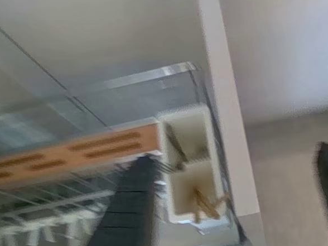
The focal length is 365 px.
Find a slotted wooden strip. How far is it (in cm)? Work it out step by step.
Pixel: (54, 158)
Endpoints: (49, 145), (58, 178)
Span in the image = √((58 − 49)² + (178 − 145)²) = 34 px
Actual span ≈ 5.1 cm
Distance from the camera = focal length × actual span ÷ span in the image = 365 × 5.1 ÷ 34 = 54.7 cm
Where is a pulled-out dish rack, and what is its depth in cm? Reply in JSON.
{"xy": [77, 204], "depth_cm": 61.4}
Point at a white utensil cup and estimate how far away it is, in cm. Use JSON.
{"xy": [191, 177], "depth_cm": 49.5}
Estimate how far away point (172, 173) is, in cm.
49.2
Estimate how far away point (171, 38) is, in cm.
62.1
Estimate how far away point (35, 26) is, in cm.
55.0
